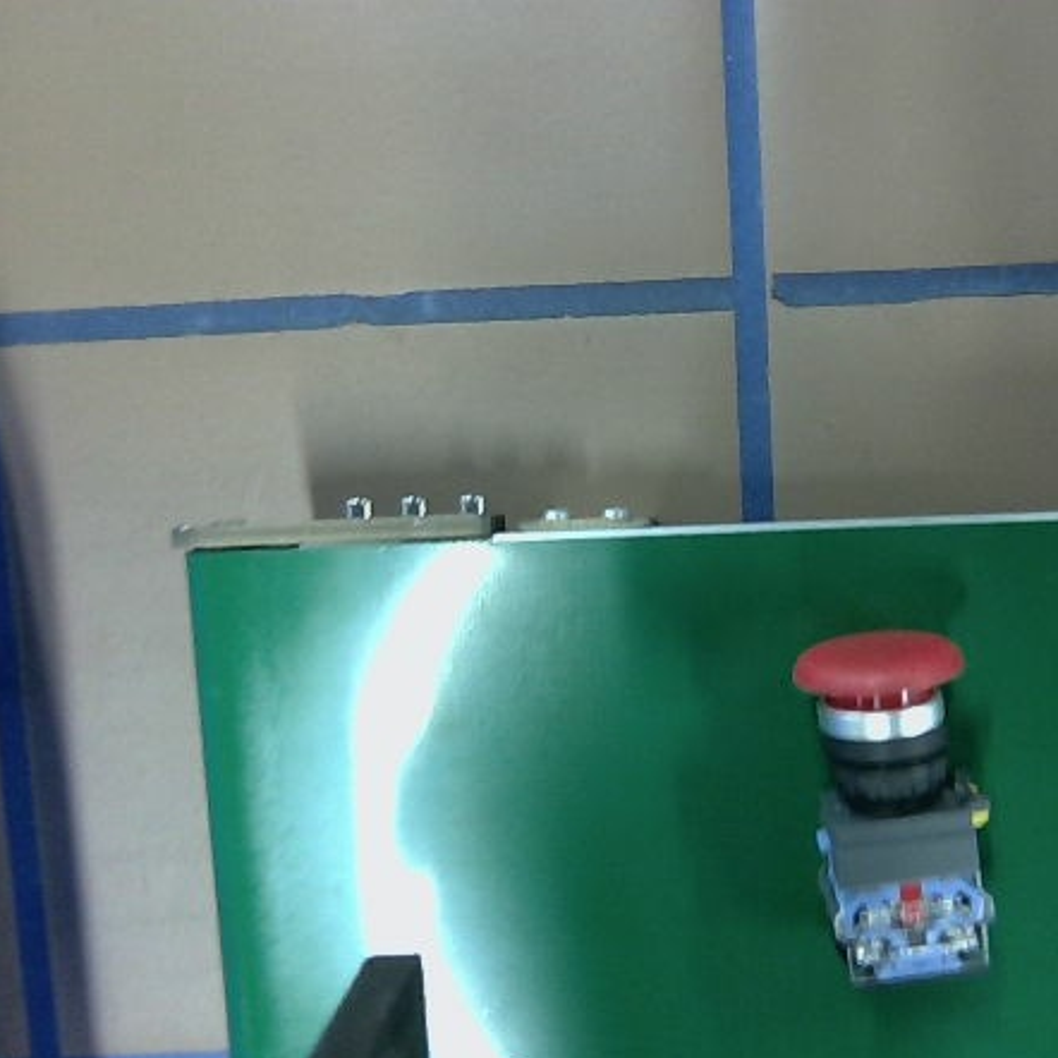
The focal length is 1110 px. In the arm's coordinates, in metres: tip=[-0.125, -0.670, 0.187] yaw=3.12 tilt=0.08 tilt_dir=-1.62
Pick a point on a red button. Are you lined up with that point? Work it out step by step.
Red button: at (870, 669)
Going straight down, the gripper lands at: (741, 788)
Gap right in the picture: about 0.030 m
Gap up in the picture: about 0.032 m
Picture right, in the arm's axes = (cos(yaw), sin(yaw)) = (cos(3.12), sin(3.12)) = (-1.000, 0.022)
Picture up, in the arm's axes = (-sin(yaw), cos(yaw)) = (-0.022, -1.000)
Move = gap right * picture right + gap up * picture up = 0.030 * (-1.000, 0.022) + 0.032 * (-0.022, -1.000) = (-0.031, -0.031) m
Target = tip + move = (-0.125, -0.670) + (-0.031, -0.031) = (-0.156, -0.701) m
Length of the move = sqrt((-0.031)^2 + (-0.031)^2) = 0.044 m
Lined up (within 0.02 m)? 0.044 >= 0.02, so no
